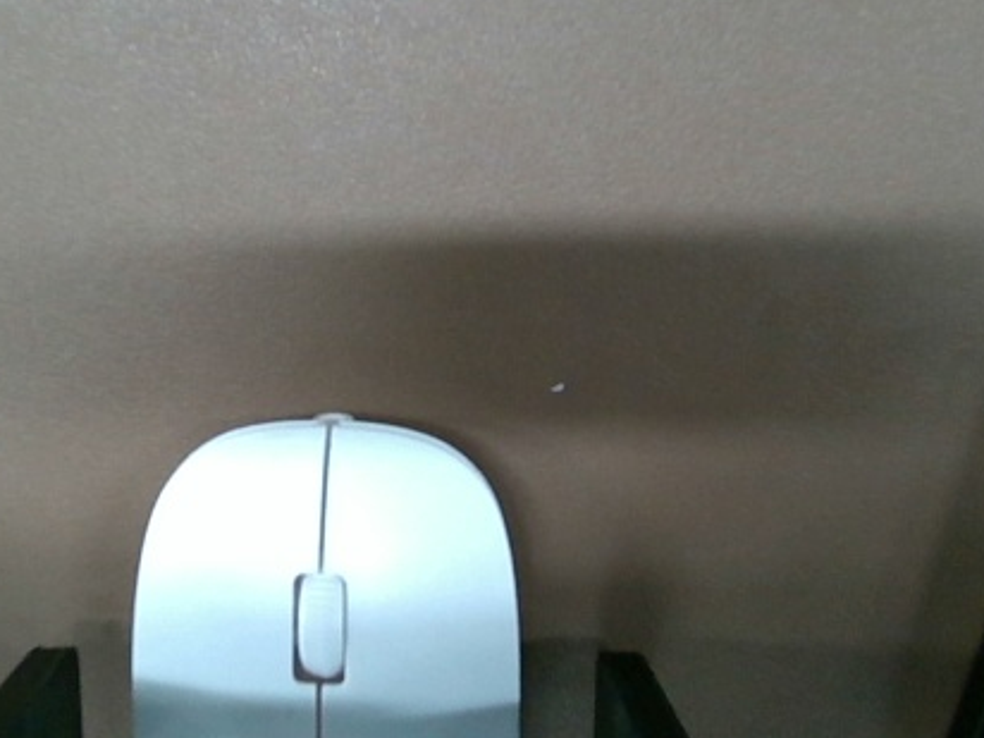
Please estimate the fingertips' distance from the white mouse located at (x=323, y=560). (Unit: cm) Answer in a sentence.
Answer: The gap from the gripper tips to the white mouse located at (x=323, y=560) is around 4.0cm.
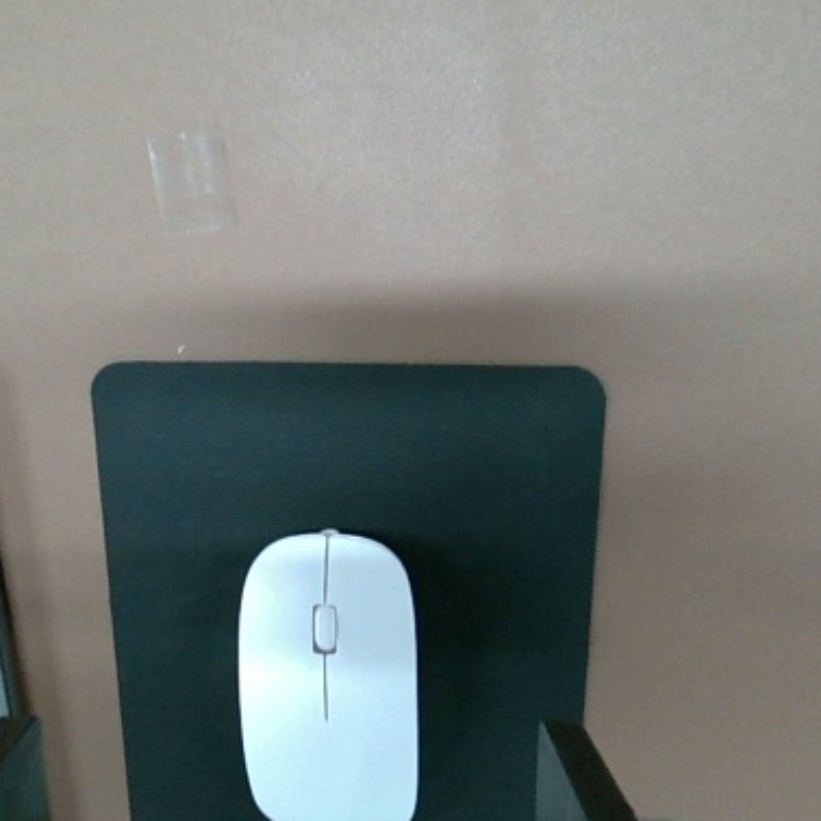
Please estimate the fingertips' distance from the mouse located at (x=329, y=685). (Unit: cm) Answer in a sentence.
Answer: The gap from the gripper tips to the mouse located at (x=329, y=685) is around 10.4cm.
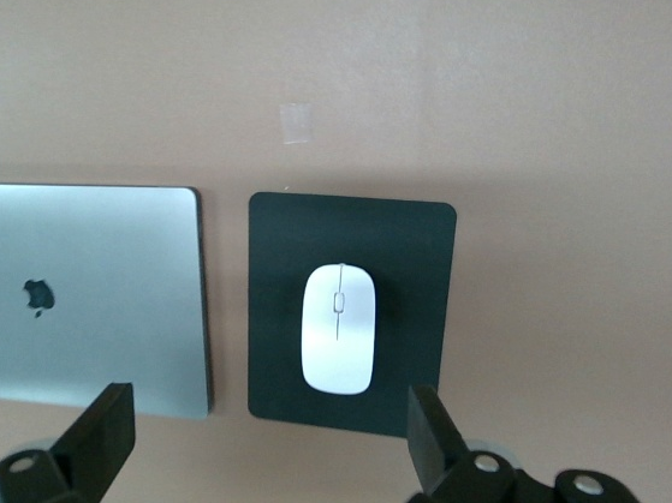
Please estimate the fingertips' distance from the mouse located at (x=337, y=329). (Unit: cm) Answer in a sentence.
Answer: The gap from the gripper tips to the mouse located at (x=337, y=329) is around 20.6cm.
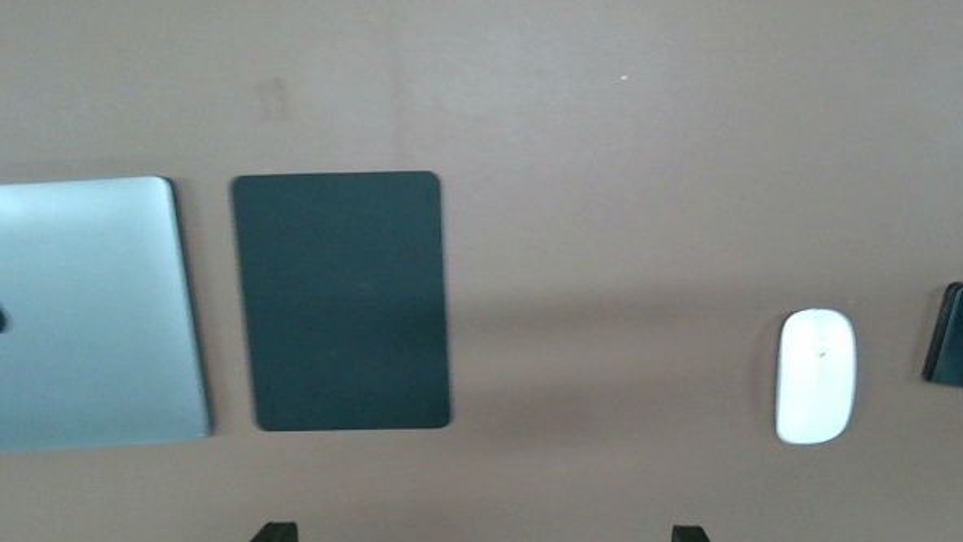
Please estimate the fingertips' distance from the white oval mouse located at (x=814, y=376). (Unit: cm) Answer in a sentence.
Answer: The gap from the gripper tips to the white oval mouse located at (x=814, y=376) is around 41.0cm.
